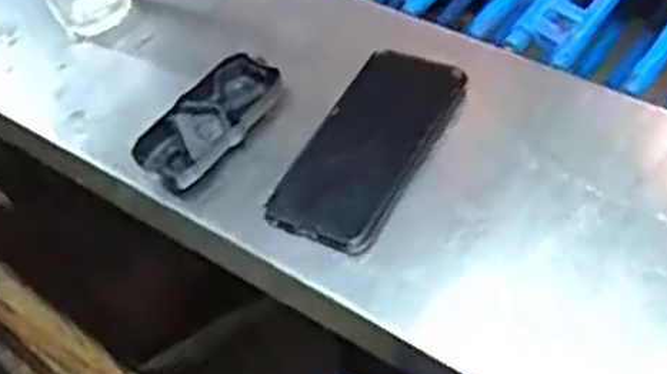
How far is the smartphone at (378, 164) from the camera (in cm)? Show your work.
Edges: (426, 58), (310, 239)
Real span across the view ≈ 14.6 cm
Span in pixels = √((426 - 310)² + (239 - 58)²) = 215 px
Focal length ≈ 930 px
Distance = focal length × real span / span in pixels = 930 × 14.6 / 215 = 63.2 cm
